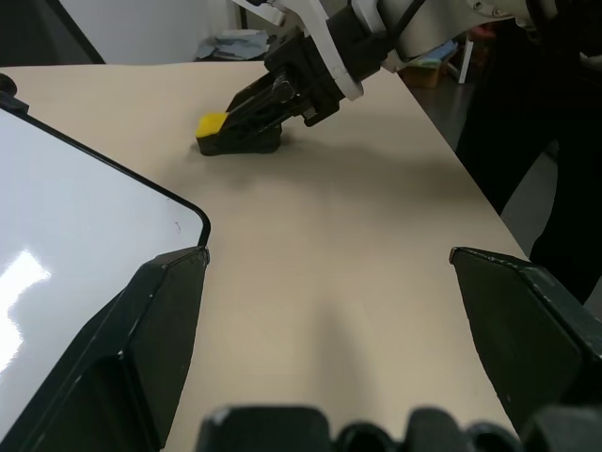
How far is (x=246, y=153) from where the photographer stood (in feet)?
1.107

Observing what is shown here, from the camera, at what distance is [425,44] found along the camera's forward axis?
0.242 metres

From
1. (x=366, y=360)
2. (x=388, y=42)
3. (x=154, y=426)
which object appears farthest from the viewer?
(x=388, y=42)

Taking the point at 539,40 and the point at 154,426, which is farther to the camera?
the point at 539,40

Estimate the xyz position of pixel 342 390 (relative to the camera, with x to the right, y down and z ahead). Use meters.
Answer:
(0.018, 0.072, 0.165)

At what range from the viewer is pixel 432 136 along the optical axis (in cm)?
36.3

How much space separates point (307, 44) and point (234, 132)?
92 mm

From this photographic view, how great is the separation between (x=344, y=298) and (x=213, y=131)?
18.8 centimetres

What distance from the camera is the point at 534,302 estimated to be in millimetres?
68

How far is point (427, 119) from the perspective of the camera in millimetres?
399

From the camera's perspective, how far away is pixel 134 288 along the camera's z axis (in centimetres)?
6.9

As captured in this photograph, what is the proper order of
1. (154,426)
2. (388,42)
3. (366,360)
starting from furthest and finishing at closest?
(388,42)
(366,360)
(154,426)

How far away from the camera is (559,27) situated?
0.225m

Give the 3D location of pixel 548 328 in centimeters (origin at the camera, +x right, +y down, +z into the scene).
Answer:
(4.3, 1.7, 6.4)

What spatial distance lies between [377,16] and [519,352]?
0.231 m

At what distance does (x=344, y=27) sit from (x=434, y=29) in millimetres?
57

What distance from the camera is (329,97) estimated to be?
277 millimetres

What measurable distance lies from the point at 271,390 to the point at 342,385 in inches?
1.27

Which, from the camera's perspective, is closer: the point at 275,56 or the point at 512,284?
the point at 512,284

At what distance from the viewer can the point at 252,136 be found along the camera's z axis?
310 mm

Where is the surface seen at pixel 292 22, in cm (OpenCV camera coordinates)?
(-0.7, -14.0, 25.0)

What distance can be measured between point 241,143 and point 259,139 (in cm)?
1.6
